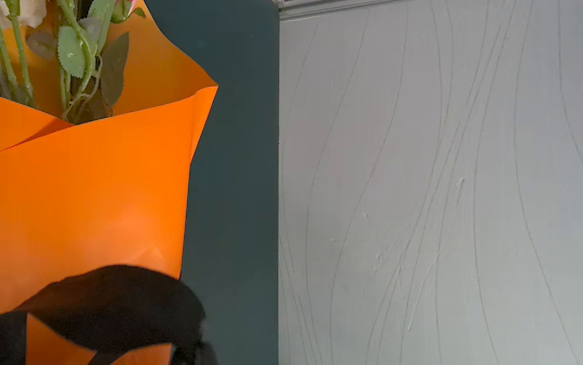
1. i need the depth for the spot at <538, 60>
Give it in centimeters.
72.1
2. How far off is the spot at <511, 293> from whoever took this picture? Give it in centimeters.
74.5
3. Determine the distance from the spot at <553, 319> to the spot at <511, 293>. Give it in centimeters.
5.7
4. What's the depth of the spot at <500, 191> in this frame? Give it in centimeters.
74.1
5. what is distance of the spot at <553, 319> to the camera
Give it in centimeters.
73.3
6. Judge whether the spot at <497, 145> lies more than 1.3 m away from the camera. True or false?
False.
